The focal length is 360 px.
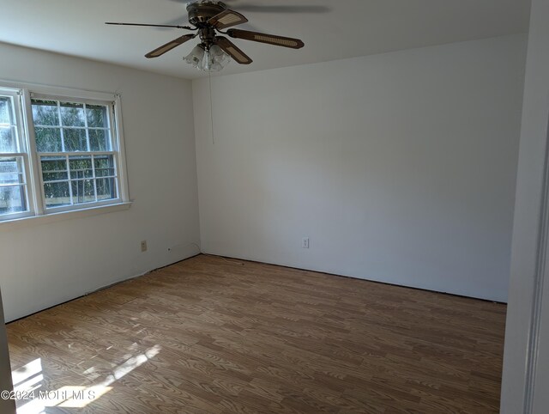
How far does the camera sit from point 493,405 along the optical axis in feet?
6.46

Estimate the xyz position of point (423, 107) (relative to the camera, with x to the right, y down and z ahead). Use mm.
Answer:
(1435, -955, 3426)

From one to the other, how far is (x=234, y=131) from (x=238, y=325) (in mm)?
2523

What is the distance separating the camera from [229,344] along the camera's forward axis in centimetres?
267

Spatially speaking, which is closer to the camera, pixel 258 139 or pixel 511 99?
pixel 511 99

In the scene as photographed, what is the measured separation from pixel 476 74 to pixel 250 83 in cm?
242

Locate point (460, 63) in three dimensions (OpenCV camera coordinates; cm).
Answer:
(168, -129, 322)

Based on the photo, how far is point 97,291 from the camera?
375cm

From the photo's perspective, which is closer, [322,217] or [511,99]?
[511,99]

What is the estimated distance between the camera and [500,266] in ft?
10.7

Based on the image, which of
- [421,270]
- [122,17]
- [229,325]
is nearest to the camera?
[122,17]

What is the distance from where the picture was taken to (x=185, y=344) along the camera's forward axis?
105 inches

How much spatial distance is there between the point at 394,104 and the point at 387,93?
0.44 feet

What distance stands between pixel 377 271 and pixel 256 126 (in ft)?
7.32

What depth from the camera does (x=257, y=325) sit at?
2975 millimetres

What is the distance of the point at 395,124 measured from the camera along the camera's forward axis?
3582 millimetres

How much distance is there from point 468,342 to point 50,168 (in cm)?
388

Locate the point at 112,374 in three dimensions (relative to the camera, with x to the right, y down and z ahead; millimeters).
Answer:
(-1061, 1095, 2332)

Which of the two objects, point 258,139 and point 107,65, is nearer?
point 107,65

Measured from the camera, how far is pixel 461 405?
6.52 feet

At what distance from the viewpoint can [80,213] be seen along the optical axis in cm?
354

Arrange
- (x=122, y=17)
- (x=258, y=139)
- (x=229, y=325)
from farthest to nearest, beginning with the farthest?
(x=258, y=139)
(x=229, y=325)
(x=122, y=17)

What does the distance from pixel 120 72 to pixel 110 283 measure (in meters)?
2.30
